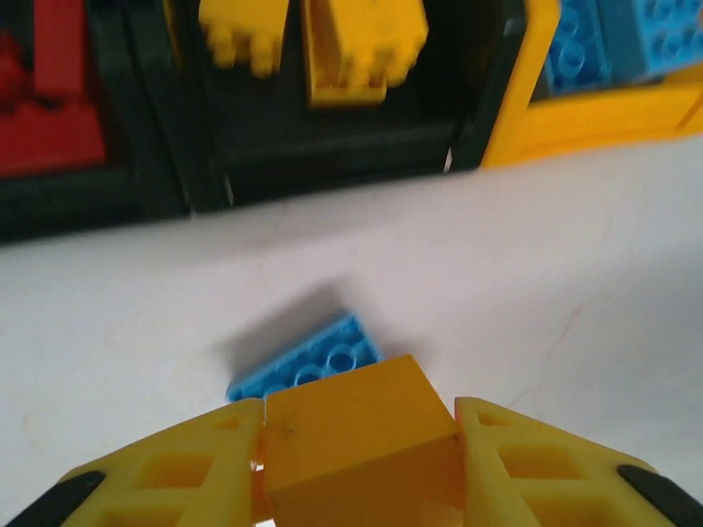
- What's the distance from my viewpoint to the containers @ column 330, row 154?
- 16.3 cm
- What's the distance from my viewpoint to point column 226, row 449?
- 7.1 cm
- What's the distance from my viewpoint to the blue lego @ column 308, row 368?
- 18.4 cm
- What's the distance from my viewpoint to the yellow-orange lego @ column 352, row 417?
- 8.5 cm
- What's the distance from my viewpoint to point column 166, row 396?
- 19.4 cm
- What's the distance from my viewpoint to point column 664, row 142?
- 24.1 cm
